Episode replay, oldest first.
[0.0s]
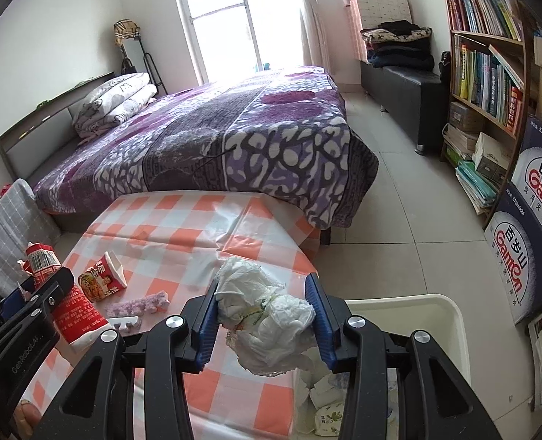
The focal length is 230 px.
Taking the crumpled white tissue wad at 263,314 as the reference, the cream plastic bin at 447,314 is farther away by 122 mm.
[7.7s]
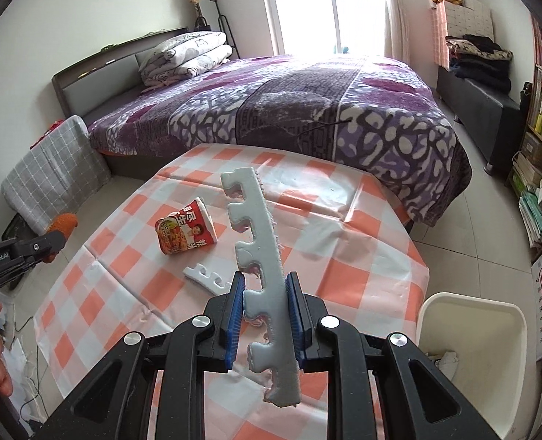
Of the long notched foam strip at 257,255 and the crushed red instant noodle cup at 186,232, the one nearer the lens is the long notched foam strip.
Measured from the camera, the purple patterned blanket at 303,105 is 472 mm away.
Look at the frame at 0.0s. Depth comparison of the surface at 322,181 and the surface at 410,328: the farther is the surface at 322,181.
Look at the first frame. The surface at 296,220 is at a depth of 510 mm.
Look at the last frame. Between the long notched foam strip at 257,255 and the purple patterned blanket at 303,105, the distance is 460 mm.
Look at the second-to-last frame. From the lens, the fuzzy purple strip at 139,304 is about 285 mm away.
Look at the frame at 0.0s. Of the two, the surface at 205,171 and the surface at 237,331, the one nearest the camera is the surface at 237,331.
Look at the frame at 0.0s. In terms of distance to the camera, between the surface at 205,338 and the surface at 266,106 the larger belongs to the surface at 266,106.
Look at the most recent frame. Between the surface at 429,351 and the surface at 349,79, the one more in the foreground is the surface at 429,351.
